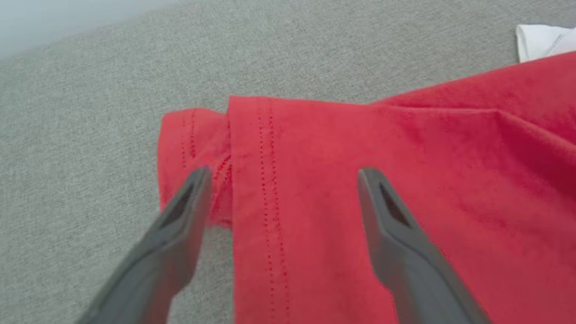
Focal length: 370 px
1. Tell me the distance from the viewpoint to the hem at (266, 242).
129 millimetres
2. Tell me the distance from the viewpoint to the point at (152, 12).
269 millimetres
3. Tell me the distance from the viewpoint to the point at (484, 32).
218 millimetres
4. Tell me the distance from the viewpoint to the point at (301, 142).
148 millimetres
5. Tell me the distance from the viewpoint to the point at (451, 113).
151 millimetres
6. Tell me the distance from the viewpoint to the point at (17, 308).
159 millimetres
